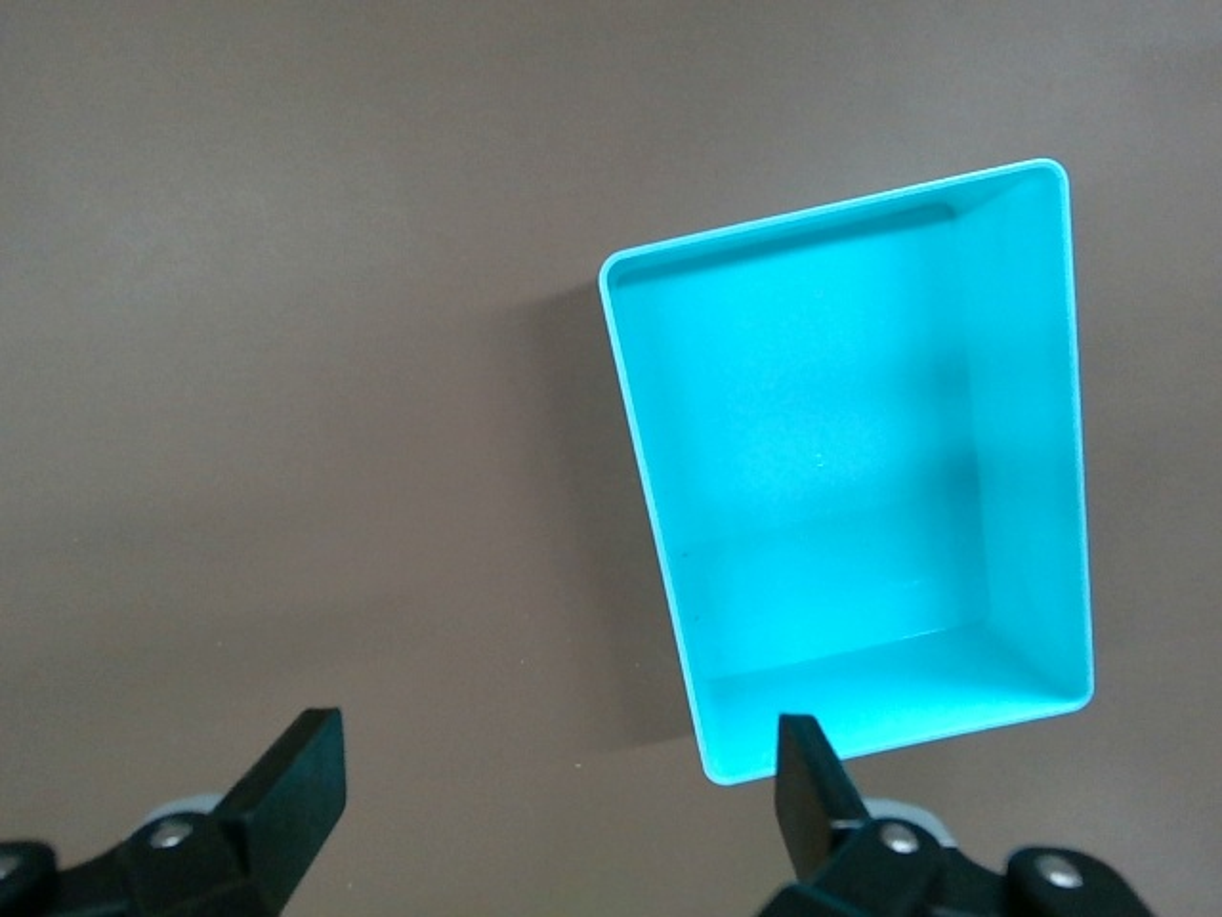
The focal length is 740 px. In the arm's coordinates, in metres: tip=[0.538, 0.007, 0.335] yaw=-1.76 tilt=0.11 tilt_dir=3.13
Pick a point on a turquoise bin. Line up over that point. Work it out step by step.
Turquoise bin: at (850, 373)
Going straight down, the gripper lands at: (584, 439)
Offset right in the picture ≈ 0.176 m
Offset up in the picture ≈ 0.042 m
Picture right, in the arm's axes = (cos(yaw), sin(yaw)) = (cos(-1.76), sin(-1.76)) = (-0.188, -0.982)
Picture up, in the arm's axes = (-sin(yaw), cos(yaw)) = (0.982, -0.188)
Move = offset right * picture right + offset up * picture up = 0.176 * (-0.188, -0.982) + 0.042 * (0.982, -0.188) = (0.008, -0.181) m
Target = tip + move = (0.538, 0.007) + (0.008, -0.181) = (0.546, -0.174) m
Distance to move = sqrt(0.008^2 + (-0.181)^2) = 0.181 m
Lined up before moving (within 0.02 m)? 0.181 >= 0.02, so no
